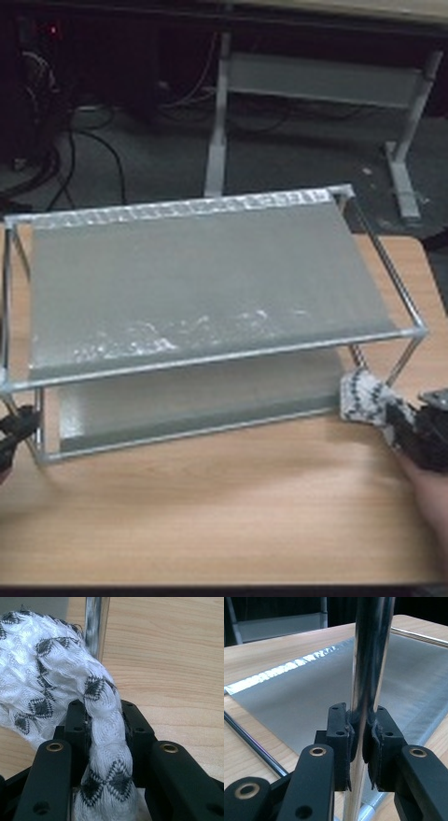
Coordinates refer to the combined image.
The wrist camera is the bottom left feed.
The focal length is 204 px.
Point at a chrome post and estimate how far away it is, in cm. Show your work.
Pixel: (96, 620)
Opposite edges: (84, 626), (106, 629)
Span in the image = √((106 − 84)² + (629 − 626)²) = 22 px
Actual span ≈ 1.1 cm
Depth = focal length × actual span / span in the image = 204 × 1.1 / 22 = 10.2 cm
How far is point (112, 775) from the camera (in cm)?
7.1
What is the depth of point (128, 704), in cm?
10.5
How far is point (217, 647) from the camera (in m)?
0.192
